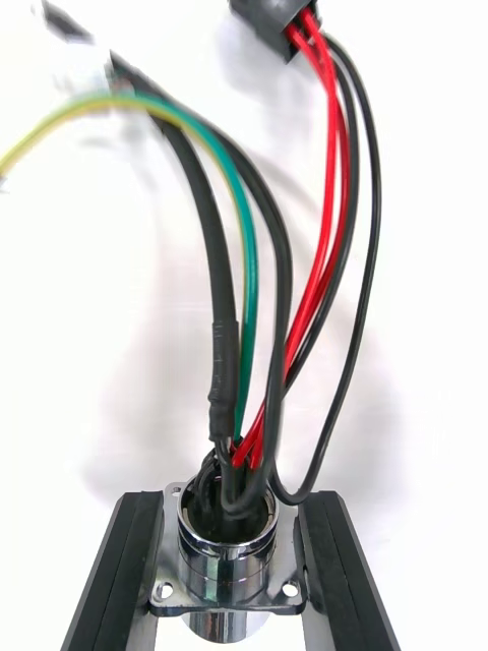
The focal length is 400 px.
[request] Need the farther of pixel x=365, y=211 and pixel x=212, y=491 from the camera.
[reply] pixel x=365, y=211
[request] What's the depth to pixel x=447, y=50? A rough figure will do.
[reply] roughly 116 millimeters
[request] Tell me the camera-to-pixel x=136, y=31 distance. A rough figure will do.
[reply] roughly 132 millimeters
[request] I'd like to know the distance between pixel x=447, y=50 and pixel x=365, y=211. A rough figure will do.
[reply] roughly 52 millimeters
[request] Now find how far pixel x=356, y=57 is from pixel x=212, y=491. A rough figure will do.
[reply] roughly 131 millimeters
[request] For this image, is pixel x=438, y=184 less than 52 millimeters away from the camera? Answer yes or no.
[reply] no
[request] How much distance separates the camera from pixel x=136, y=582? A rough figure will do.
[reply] roughly 83 millimeters
